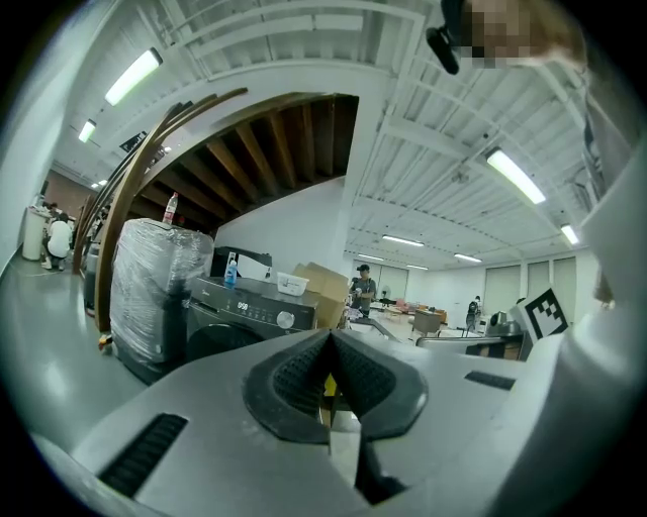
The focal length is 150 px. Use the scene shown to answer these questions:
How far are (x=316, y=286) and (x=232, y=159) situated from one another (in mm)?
1446

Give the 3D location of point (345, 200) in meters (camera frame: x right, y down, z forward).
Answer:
(0.293, -0.859, 2.251)

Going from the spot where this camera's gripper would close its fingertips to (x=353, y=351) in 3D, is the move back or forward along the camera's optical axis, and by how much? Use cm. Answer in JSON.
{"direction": "back", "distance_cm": 3.3}

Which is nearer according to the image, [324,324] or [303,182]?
[324,324]

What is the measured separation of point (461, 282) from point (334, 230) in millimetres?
4657

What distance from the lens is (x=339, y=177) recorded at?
2100 mm

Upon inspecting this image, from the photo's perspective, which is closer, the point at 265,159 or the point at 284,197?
the point at 265,159

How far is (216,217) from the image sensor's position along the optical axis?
1.827m

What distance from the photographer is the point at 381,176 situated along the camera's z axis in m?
2.064

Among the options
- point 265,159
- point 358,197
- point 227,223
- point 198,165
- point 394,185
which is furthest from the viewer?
point 358,197

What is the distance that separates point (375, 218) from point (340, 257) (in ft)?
5.097

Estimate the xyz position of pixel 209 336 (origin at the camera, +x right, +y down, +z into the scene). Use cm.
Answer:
(-47.7, 33.1, 49.4)

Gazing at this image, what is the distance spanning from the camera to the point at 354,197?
2.381m

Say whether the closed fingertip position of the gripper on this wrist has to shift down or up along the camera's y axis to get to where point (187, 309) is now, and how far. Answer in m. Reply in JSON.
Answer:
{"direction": "down", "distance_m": 0.197}

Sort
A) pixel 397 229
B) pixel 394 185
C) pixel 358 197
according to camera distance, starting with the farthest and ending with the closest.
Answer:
pixel 397 229, pixel 358 197, pixel 394 185

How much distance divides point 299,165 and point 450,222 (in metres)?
3.091

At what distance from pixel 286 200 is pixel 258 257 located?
96.7cm

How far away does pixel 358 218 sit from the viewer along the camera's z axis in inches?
145.57

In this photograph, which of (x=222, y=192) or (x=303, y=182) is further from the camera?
(x=303, y=182)

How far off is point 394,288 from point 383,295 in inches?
19.25

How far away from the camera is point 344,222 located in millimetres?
2453

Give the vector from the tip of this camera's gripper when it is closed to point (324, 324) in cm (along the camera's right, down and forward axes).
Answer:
(-2.6, 54.5, 115.4)

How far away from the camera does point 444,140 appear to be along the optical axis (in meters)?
1.072

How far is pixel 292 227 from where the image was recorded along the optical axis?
2.022 meters

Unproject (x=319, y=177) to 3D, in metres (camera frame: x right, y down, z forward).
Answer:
(-0.086, -1.111, 1.997)

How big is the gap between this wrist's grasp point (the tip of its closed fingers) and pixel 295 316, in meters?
0.482

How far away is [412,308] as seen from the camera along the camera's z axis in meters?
4.935
